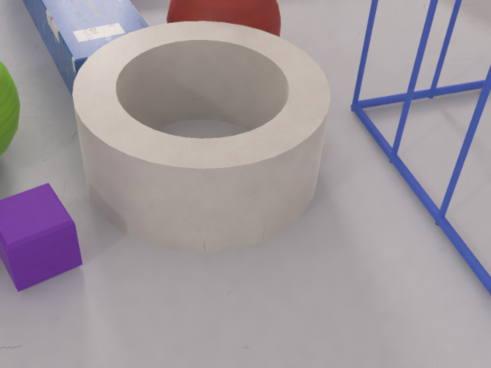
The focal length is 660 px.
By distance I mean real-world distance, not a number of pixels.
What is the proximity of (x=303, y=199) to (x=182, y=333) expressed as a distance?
0.271 feet

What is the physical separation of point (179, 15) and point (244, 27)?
0.128 ft

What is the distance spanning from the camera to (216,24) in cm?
32.8

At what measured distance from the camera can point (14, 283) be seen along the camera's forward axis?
259 millimetres

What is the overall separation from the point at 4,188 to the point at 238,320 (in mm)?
130

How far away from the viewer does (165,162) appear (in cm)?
24.9

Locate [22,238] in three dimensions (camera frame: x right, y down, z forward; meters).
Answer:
(-0.083, 0.020, 0.245)

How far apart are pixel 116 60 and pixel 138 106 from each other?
2.9cm

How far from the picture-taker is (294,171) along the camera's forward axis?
0.887 feet

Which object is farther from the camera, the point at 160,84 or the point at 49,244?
the point at 160,84

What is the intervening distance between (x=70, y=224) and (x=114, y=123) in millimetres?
45

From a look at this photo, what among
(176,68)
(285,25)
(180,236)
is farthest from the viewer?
(285,25)

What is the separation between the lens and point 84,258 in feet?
0.902

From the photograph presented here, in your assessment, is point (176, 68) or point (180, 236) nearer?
point (180, 236)

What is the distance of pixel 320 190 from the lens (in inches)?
12.31

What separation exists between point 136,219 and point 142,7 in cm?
21.0

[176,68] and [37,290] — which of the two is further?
[176,68]

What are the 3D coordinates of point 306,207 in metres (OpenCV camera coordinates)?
(0.028, 0.011, 0.302)

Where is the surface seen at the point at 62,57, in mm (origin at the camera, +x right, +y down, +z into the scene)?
(-97, -67, 349)

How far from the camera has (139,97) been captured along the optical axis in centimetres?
31.8

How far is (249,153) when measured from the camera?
255 millimetres

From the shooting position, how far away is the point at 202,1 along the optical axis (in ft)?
1.107

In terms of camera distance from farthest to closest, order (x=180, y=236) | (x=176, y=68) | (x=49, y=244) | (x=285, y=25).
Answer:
(x=285, y=25), (x=176, y=68), (x=180, y=236), (x=49, y=244)
